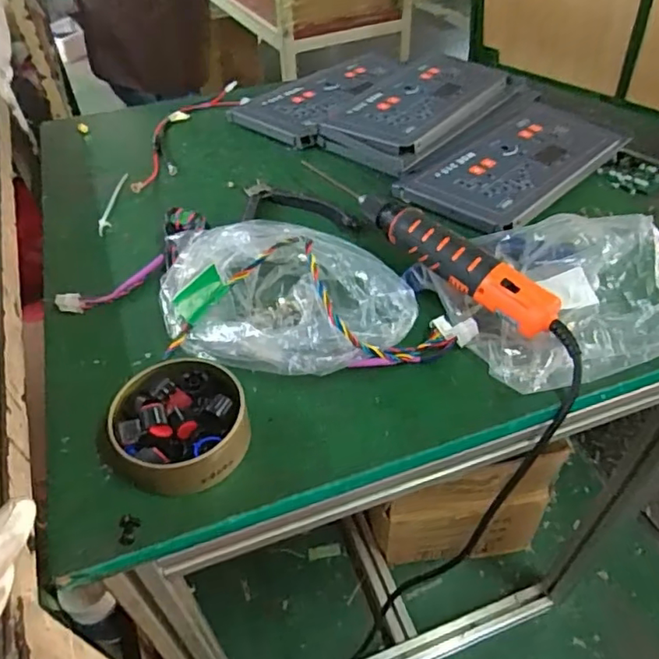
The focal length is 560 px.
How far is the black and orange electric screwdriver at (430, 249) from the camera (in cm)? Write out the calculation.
Edge pixels: (302, 161), (550, 329)
Real size across the view ≈ 28.9 cm
Size in the image = √((550 − 302)² + (329 − 161)²) = 300 px
Depth = focal length × real size / size in the image = 560 × 28.9 / 300 = 53.9 cm
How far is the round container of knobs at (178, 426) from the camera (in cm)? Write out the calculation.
Edge pixels: (105, 428), (251, 429)
Real size across the view ≈ 10.8 cm
Size in the image = √((251 − 105)² + (429 − 428)²) = 146 px
Depth = focal length × real size / size in the image = 560 × 10.8 / 146 = 41.4 cm
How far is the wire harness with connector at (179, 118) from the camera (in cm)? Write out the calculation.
Edge pixels: (134, 193), (245, 97)
Real size across the view ≈ 20.1 cm
Size in the image = √((245 − 134)² + (193 − 97)²) = 147 px
Depth = focal length × real size / size in the image = 560 × 20.1 / 147 = 76.6 cm
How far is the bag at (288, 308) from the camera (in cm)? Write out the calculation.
Edge pixels: (160, 279), (418, 316)
Real size across the view ≈ 22.7 cm
Size in the image = √((418 − 160)² + (316 − 279)²) = 261 px
Depth = focal length × real size / size in the image = 560 × 22.7 / 261 = 48.7 cm
